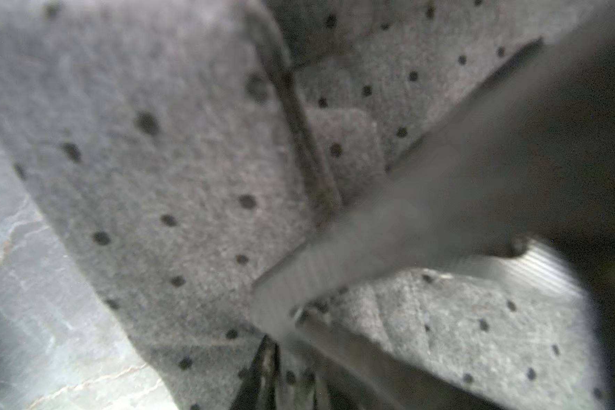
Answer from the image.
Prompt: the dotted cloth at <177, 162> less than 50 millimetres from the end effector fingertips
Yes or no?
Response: No.

